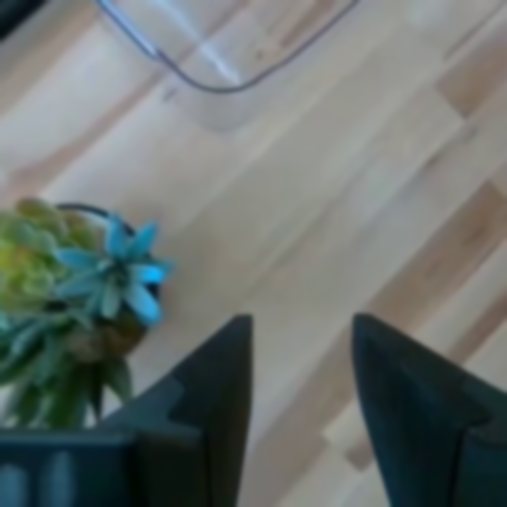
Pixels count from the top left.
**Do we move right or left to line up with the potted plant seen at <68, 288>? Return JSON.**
{"value": "left"}

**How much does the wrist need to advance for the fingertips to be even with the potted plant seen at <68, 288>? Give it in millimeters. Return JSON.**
{"value_mm": 106}

